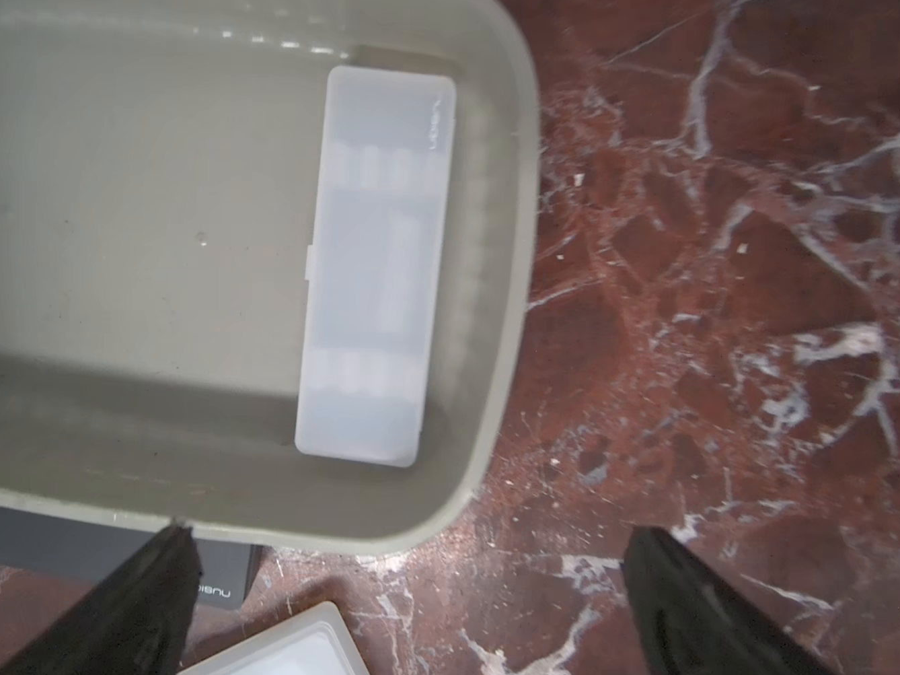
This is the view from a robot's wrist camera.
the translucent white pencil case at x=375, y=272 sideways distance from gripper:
left 0.02 m
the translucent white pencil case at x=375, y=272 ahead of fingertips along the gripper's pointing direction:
0.16 m
